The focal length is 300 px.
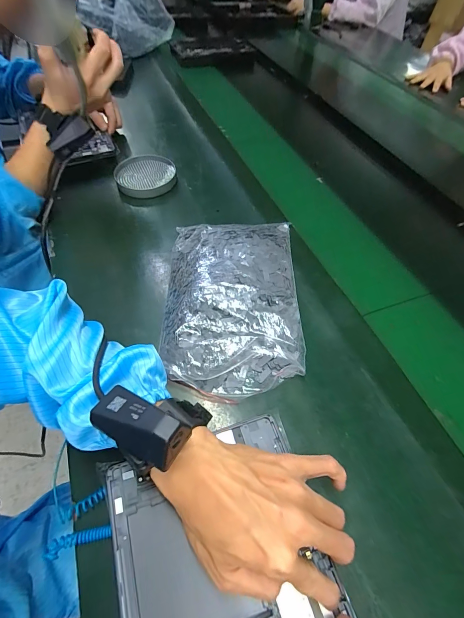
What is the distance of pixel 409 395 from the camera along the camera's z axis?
0.358 meters

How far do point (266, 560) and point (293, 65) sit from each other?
1.807 metres

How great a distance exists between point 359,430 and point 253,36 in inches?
62.53

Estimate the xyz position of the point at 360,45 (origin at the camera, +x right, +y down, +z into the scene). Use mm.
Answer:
(643, -1317, 1515)

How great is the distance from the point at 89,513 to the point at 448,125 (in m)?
1.493

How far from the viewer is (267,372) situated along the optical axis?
14.75 inches

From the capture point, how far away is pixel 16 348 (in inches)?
10.02

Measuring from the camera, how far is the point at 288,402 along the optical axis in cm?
35.4

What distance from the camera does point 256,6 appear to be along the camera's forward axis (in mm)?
1632

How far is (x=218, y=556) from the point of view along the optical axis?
210 millimetres

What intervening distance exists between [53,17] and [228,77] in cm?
70.9

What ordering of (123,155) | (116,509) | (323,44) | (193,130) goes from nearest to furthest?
(116,509) < (123,155) < (193,130) < (323,44)

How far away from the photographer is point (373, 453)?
32.4 centimetres

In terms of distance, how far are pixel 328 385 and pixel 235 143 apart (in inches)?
24.24

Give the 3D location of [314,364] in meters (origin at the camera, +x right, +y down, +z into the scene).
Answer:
(0.103, 0.069, 0.379)

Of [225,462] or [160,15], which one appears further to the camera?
[160,15]

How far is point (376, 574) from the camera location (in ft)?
0.885

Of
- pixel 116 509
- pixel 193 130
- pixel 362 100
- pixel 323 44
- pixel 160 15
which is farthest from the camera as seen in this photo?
pixel 362 100

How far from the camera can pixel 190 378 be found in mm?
353

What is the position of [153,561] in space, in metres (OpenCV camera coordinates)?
(-0.068, 0.220, 0.265)

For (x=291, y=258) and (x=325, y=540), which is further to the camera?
(x=291, y=258)

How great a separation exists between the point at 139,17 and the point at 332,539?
1393 millimetres

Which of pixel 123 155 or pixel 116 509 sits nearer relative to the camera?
pixel 116 509
